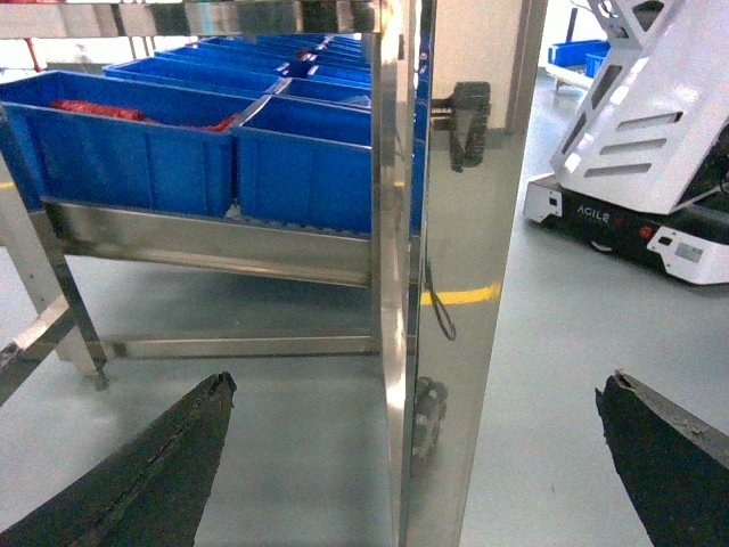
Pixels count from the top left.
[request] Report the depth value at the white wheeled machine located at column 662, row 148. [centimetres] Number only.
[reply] 121.6
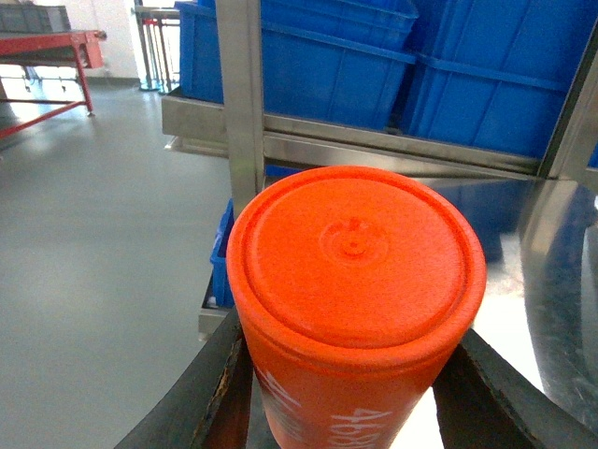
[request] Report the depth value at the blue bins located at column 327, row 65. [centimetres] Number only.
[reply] 75.5
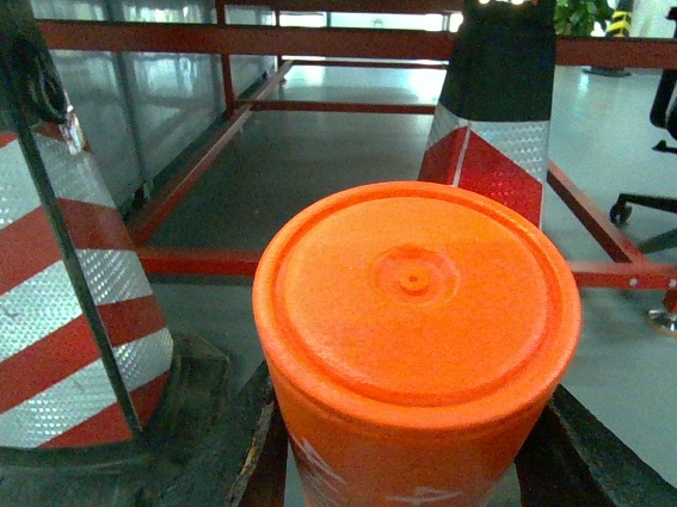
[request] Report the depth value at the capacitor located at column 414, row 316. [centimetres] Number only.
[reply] 6.3
